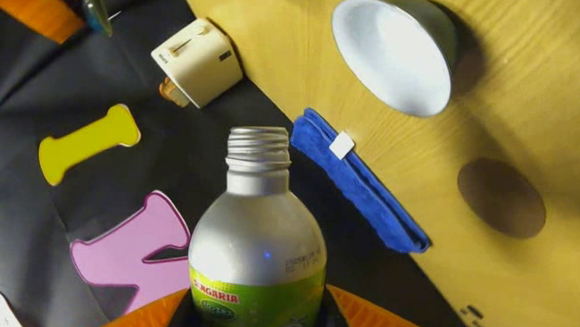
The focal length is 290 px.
The distance from the camera to point <158, 307> comes out to 10 centimetres.
From the viewpoint of this photo, point <254, 112> is 66 centimetres away.
The depth at the round brown coaster seen at <500, 197> is 19 centimetres.
In this image, the depth of point <72, 118> is roughly 63 centimetres.
From the lens, point <440, 229> is about 33 centimetres away.
